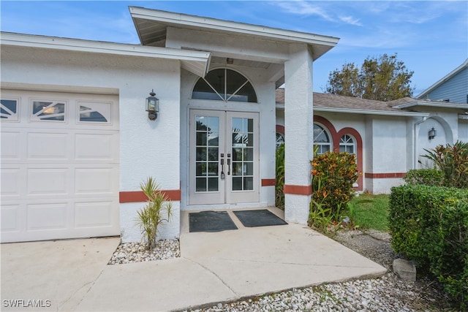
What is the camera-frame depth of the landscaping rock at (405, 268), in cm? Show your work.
Opposite edges: (392, 269), (416, 269)
Physical span across the line of sight ≈ 28.9 cm
Apparent span = 416 - 392 = 24 px
Focal length ≈ 220 px
Depth = focal length × physical span / apparent span = 220 × 28.9 / 24 = 264.9 cm
